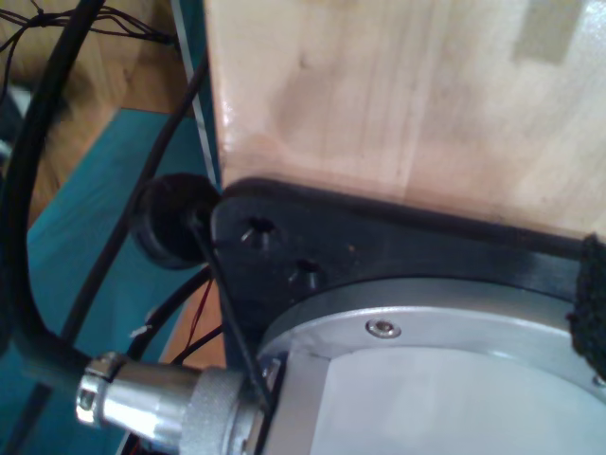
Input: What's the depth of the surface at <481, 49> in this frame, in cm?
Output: 10.1 cm
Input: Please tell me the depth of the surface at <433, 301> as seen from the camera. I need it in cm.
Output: 12.8 cm
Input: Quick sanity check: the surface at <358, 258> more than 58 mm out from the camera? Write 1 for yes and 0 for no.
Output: 1
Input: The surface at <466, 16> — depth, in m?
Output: 0.098 m
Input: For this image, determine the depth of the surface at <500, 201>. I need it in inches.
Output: 4.9 in
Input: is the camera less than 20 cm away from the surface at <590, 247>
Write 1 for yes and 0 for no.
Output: 1
